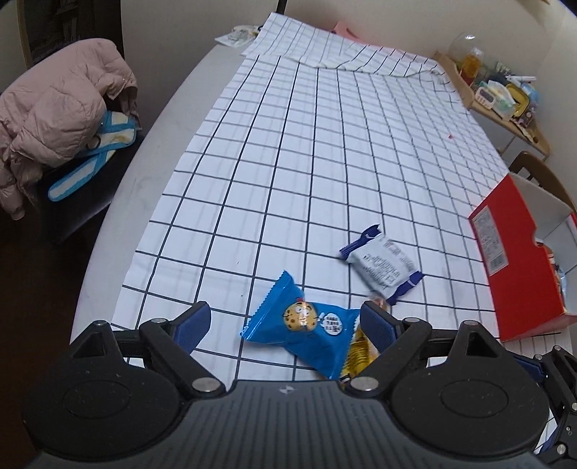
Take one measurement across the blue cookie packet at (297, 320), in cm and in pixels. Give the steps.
True size: about 8.0 cm
Edge pixels: (261, 303), (350, 345)
Apparent size = sqrt((350 - 261)^2 + (345 - 303)^2) = 98 px
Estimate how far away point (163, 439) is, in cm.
3.8
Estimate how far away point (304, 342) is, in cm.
20.4
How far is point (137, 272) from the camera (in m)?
0.230
